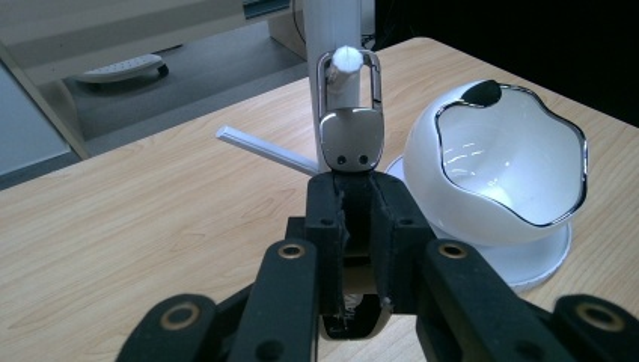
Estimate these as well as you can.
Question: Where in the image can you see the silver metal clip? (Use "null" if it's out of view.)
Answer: [348, 139]

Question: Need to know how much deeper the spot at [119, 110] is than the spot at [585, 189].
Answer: About 126.9 centimeters

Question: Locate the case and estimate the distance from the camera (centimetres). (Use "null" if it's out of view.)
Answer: null

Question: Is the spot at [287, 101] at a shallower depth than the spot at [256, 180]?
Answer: No

